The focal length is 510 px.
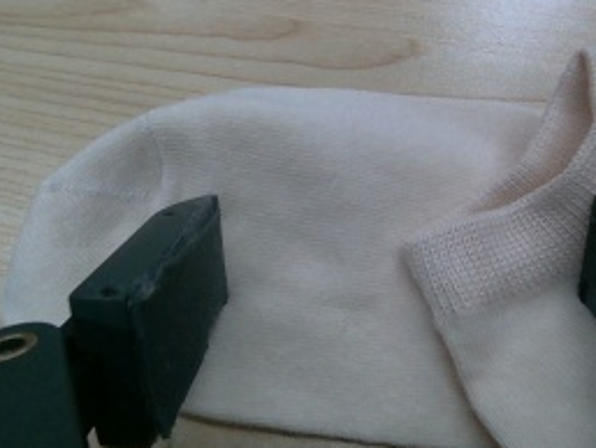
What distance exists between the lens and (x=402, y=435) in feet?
0.302

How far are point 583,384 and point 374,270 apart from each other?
4.4cm

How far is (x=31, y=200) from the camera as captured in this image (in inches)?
4.87

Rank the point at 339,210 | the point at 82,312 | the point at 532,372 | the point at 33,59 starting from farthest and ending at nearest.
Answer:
the point at 33,59 > the point at 339,210 > the point at 532,372 > the point at 82,312

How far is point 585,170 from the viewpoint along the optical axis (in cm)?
8.7

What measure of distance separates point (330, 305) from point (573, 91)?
6.7cm

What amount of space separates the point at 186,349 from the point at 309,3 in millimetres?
107

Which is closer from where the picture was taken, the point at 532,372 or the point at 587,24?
the point at 532,372

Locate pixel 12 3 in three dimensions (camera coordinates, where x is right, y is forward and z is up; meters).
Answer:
(-0.082, 0.155, 0.064)

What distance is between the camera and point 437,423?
0.302 feet

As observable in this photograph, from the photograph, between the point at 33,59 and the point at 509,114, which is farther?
the point at 33,59

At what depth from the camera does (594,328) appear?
77mm

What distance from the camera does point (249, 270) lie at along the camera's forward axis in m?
0.109

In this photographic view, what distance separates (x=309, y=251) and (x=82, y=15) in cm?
10.0

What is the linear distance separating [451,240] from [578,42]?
0.258 ft

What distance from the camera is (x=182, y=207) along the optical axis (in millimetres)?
90

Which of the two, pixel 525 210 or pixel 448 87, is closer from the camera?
pixel 525 210

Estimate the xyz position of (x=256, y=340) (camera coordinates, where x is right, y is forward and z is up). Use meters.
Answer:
(-0.008, 0.103, -0.023)

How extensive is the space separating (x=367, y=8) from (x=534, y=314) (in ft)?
0.322

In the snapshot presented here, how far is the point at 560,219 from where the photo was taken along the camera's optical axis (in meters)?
0.088

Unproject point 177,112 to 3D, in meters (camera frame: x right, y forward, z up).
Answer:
(-0.026, 0.112, 0.024)

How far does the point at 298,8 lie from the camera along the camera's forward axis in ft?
0.470

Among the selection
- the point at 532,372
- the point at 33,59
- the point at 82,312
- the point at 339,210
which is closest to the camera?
the point at 82,312
